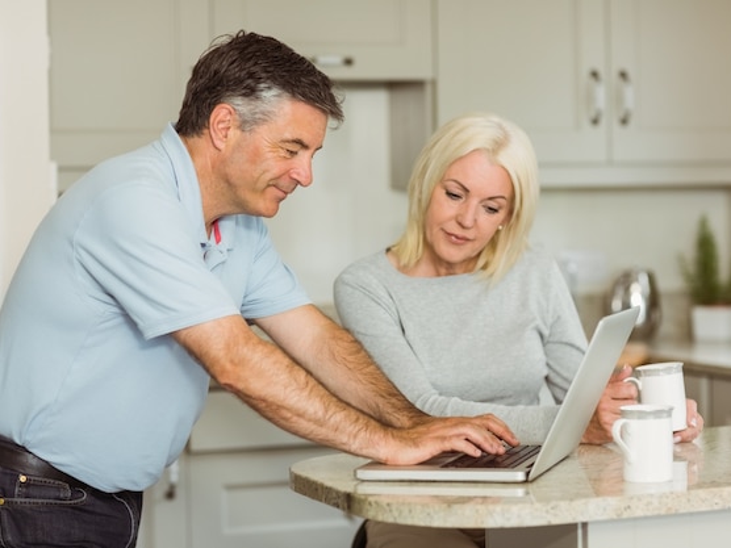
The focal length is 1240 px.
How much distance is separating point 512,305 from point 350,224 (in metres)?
1.58

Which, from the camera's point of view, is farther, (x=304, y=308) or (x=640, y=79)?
(x=640, y=79)

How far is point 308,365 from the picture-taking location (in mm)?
2150

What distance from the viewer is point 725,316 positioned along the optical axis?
13.0 ft

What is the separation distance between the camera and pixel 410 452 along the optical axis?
171 centimetres

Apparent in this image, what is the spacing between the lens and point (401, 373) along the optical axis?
2232mm

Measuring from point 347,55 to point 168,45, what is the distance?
507 mm

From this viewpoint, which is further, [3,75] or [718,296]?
[718,296]

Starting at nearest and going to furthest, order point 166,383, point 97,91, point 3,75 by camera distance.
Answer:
point 166,383, point 3,75, point 97,91

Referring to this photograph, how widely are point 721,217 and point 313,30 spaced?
1635 millimetres

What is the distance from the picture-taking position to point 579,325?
243 cm

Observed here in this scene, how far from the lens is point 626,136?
12.3ft

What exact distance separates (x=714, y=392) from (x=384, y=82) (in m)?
1.39

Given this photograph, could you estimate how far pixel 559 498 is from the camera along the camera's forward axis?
1538 mm

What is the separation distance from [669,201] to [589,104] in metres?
0.65

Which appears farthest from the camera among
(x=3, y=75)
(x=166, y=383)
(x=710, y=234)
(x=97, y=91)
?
(x=710, y=234)

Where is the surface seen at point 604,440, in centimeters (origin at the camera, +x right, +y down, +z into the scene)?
(38, 27, 197)

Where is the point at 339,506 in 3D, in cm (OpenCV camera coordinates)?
(-3, 30, 162)

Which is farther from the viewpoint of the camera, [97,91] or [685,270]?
[685,270]

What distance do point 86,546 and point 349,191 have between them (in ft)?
7.03

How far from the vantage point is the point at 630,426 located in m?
1.64

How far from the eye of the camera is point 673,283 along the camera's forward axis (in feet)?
13.8

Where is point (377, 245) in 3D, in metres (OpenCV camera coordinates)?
(0.04, -0.09, 3.93)
